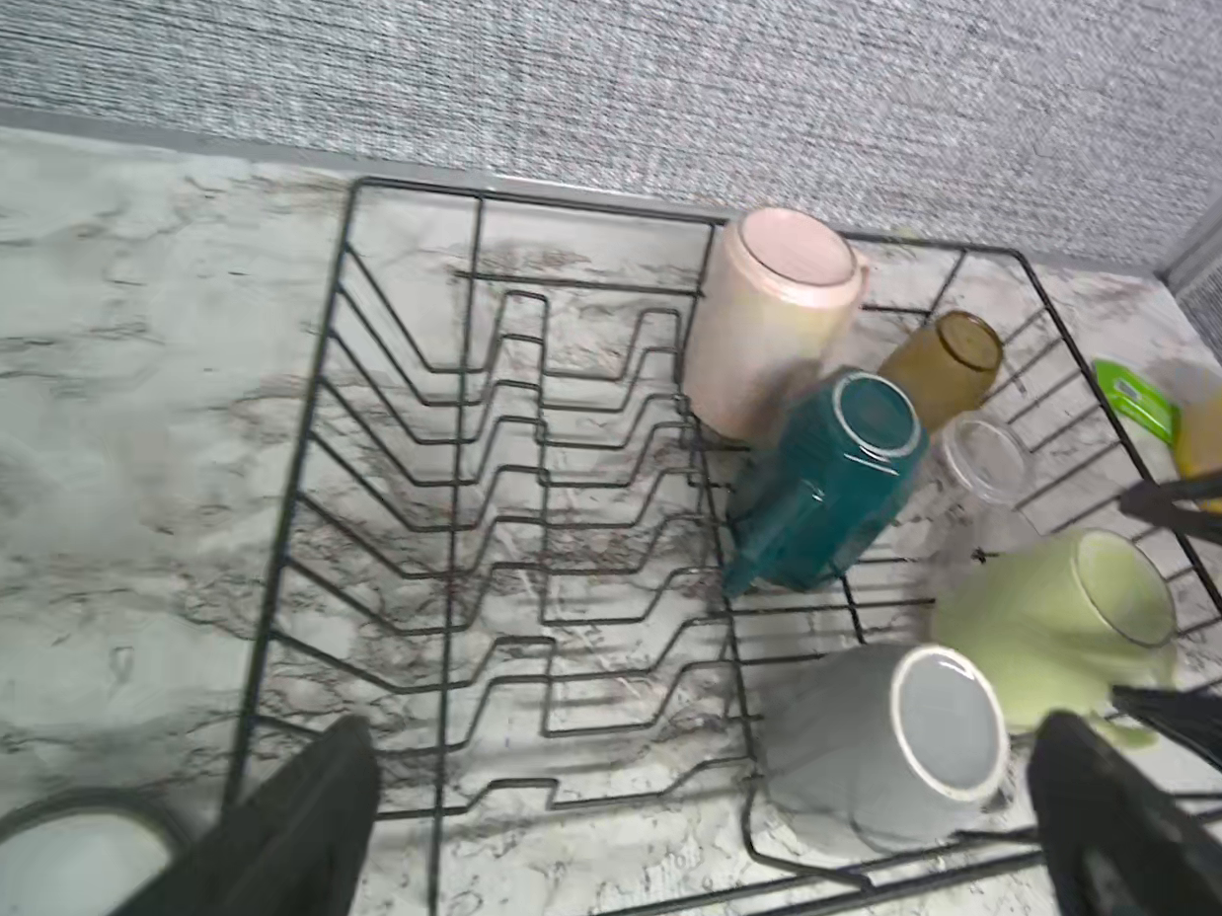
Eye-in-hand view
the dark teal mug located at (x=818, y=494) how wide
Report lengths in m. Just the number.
0.068
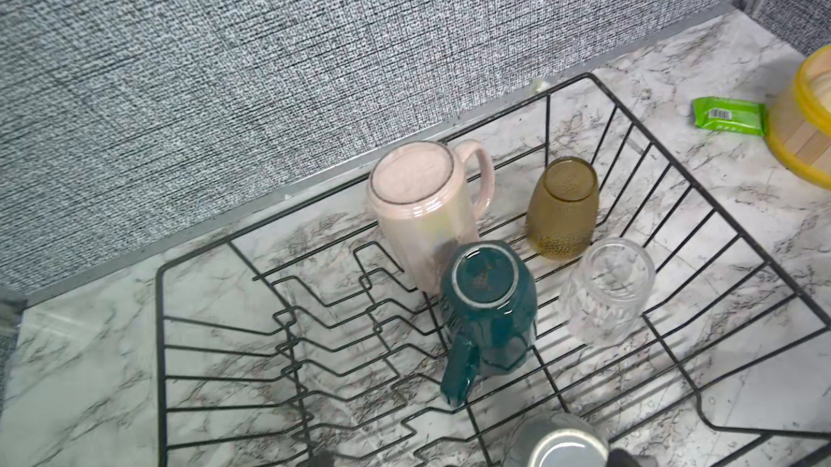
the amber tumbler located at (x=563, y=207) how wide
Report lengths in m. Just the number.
0.061
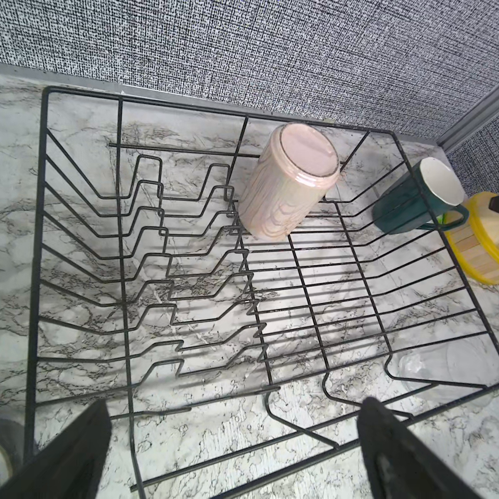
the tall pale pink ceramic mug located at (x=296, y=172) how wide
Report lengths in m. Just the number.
0.077
